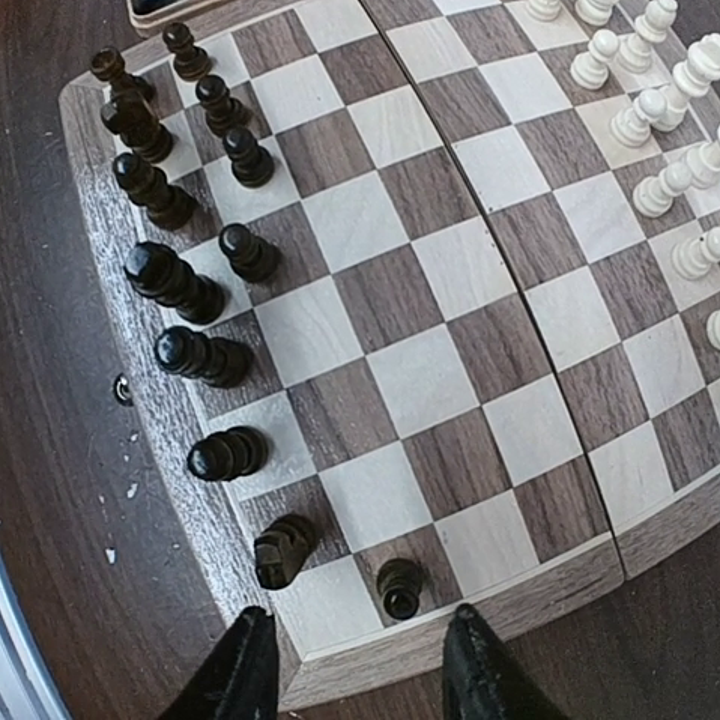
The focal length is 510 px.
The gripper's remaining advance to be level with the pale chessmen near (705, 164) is 11.3 centimeters.
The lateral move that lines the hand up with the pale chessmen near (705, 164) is 13.8 centimeters to the right.
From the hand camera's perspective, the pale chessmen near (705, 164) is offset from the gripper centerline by 9.2 centimeters up.
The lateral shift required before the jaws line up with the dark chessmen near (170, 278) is 5.1 centimeters to the left.
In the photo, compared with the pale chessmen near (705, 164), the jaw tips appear lower.
